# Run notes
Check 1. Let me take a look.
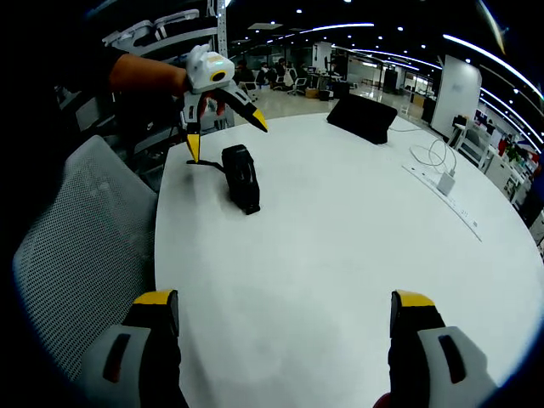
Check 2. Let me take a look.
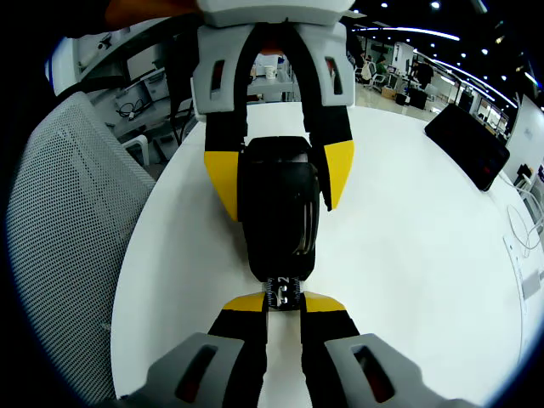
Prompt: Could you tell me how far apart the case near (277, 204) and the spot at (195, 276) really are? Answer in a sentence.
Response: From the case near (277, 204) to the spot at (195, 276) it is 3.9 inches.

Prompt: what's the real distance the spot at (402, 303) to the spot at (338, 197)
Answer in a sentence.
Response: Measured in 3D, the distance from the spot at (402, 303) to the spot at (338, 197) is 4.2 inches.

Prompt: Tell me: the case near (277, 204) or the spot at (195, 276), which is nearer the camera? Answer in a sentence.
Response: The case near (277, 204) and the spot at (195, 276) differ in depth, and the closer of them is the case near (277, 204).

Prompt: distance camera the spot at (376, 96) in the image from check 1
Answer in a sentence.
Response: Relative to the camera, the spot at (376, 96) in the image from check 1 sits at a depth of 151.3 inches.

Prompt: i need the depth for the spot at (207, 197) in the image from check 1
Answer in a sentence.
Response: The image puts the spot at (207, 197) in the image from check 1 at a depth of 12.6 inches.

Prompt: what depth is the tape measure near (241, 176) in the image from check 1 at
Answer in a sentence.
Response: The tape measure near (241, 176) in the image from check 1 is at a depth of 10.3 inches.

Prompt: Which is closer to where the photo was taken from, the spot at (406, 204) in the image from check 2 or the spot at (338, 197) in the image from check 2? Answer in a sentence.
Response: Of the two, the spot at (406, 204) in the image from check 2 and the spot at (338, 197) in the image from check 2, the one nearest the camera is the spot at (338, 197) in the image from check 2.

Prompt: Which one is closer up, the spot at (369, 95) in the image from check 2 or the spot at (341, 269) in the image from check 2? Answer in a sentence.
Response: Between the spot at (369, 95) in the image from check 2 and the spot at (341, 269) in the image from check 2, the one that comes first in depth is the spot at (341, 269) in the image from check 2.

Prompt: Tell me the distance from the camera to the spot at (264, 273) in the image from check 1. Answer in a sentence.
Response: The camera sees the spot at (264, 273) in the image from check 1 at a depth of 8.5 inches.

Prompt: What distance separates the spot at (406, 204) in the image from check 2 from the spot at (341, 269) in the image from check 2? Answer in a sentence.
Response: The Euclidean distance from the spot at (406, 204) in the image from check 2 to the spot at (341, 269) in the image from check 2 measures 4.8 inches.

